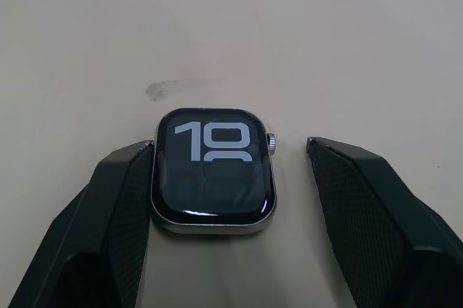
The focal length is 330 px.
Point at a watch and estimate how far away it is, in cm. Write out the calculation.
Location: (213, 187)
Edges: (153, 171), (272, 171)
Span in the image = 272 - 153 = 119 px
Physical span ≈ 3.4 cm
Depth = focal length · physical span / span in the image = 330 · 3.4 / 119 = 9.4 cm
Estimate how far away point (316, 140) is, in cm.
10.1
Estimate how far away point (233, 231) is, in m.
0.084
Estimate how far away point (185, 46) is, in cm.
13.6
